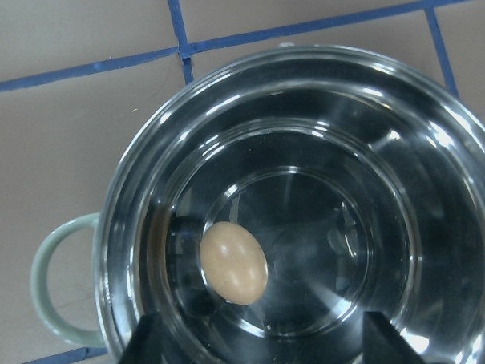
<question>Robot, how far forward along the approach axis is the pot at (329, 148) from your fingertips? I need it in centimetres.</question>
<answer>11.5 cm</answer>
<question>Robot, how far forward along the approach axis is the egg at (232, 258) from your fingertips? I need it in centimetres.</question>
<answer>9.9 cm</answer>
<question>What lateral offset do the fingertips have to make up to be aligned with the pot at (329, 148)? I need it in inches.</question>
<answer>2.3 in right</answer>
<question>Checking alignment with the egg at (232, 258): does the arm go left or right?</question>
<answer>left</answer>
